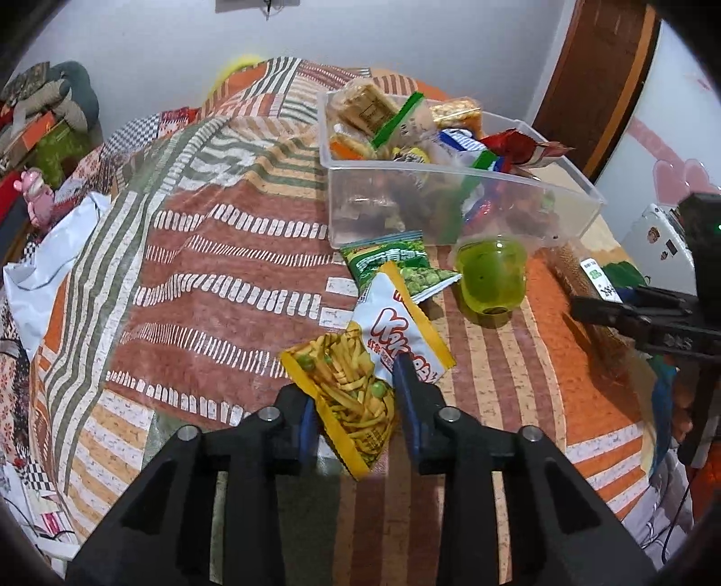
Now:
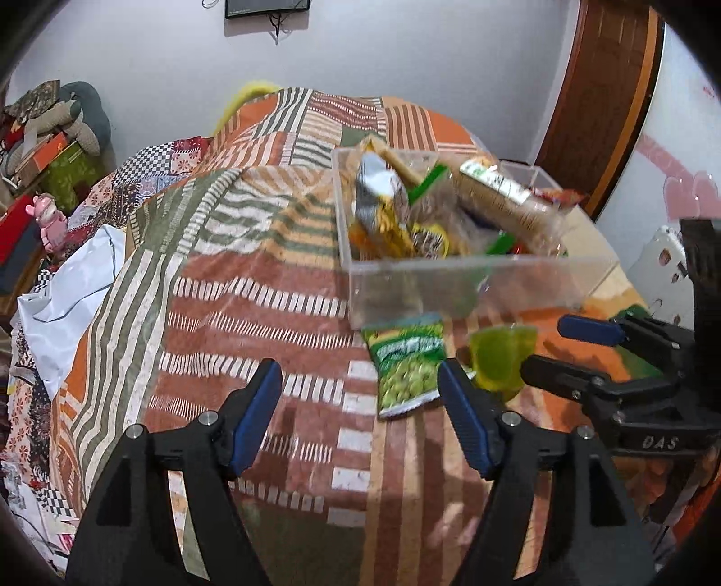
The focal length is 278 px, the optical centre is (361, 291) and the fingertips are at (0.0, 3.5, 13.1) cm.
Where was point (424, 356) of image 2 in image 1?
[405, 264]
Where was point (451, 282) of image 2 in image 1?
[433, 203]
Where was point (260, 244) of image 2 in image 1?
[243, 176]
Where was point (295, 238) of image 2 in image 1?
[278, 173]
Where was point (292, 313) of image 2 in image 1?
[271, 236]
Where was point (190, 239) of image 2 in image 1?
[175, 176]
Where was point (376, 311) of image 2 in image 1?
[356, 233]
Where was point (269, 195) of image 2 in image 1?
[254, 140]
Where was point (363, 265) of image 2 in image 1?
[343, 164]
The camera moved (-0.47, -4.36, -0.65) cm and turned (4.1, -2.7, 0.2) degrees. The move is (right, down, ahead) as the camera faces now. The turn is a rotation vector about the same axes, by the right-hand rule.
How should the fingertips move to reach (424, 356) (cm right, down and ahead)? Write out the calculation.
Same point in image 1: (405, 264)
Lens distortion: small
With the camera's turn undone = (405, 264) rotated by (-4.1, 2.7, -0.2) degrees = (418, 284)
Shift in y = 284 - 356 = -72 px
Pixels from centre = 284 - 291 = -7 px
Depth = (focal length · move down - pixels from centre · move ahead) / shift = (278 · (-4.36) - (-7) · (-0.65)) / (-72) = (-1212.08 - 4.55) / (-72) = -1216.63 / (-72) = 16.9 cm
Right of the camera ≈ 4.0 cm
Down from the camera ≈ 4.1 cm
From the fingertips = (right, down, depth) - fingertips = (4.0, 4.1, 16.9) - (0.0, 3.5, 13.1) = (4.0, 0.6, 3.8) cm
Between the fingers? no
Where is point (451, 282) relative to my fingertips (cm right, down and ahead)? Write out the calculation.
Same point in image 1: (433, 203)
Lens distortion: too large to triangulate
Depth ≈ 16.8 cm
Right of the camera ≈ 5.7 cm
Down from the camera ≈ -0.6 cm
From the fingertips = (right, down, depth) - fingertips = (5.7, -0.6, 16.8) - (0.0, 3.5, 13.1) = (5.7, -4.1, 3.7) cm
Between the fingers? no
